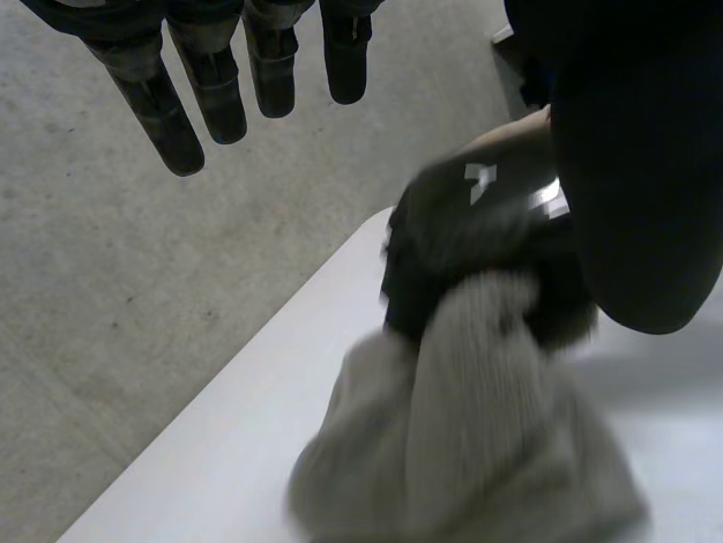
Now find how far the spot at pixel (36,528) is from the spot at pixel (76,422). [m] -> 0.117
Identify the one closer to the camera: the spot at pixel (36,528) or the spot at pixel (288,259). -> spot at pixel (36,528)
What's the camera's distance to the spot at pixel (320,292), in m? -> 0.747
More than 0.9 m between the camera and the spot at pixel (82,441)? Answer yes or no. -> No
